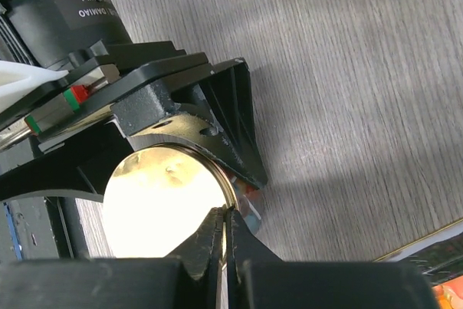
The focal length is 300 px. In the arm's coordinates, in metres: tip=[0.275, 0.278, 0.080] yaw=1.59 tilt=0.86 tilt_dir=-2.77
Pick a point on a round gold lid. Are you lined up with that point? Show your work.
Round gold lid: at (163, 189)
Spot straight below the gripper: (251, 204)
Gap right in the picture ≈ -0.036 m
Gap up in the picture ≈ 0.013 m
Picture right, in the arm's axes = (cos(yaw), sin(yaw)) = (cos(1.59), sin(1.59)) = (-0.019, 1.000)
Picture up, in the arm's axes = (-sin(yaw), cos(yaw)) = (-1.000, -0.019)
Move = gap right * picture right + gap up * picture up = -0.036 * (-0.019, 1.000) + 0.013 * (-1.000, -0.019) = (-0.012, -0.036) m
New position = tip + move = (0.275, 0.278) + (-0.012, -0.036) = (0.263, 0.242) m
Distance to move = sqrt((-0.012)^2 + (-0.036)^2) = 0.038 m
Lined up (within 0.02 m)? 0.038 >= 0.02, so no
